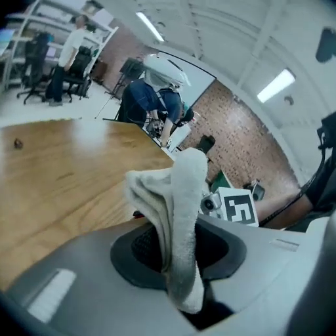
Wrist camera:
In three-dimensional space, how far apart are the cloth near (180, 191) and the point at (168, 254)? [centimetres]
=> 7.3 cm.
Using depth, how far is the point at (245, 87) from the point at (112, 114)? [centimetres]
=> 384.1 cm.
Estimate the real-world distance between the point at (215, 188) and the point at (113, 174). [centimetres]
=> 265.4 cm.
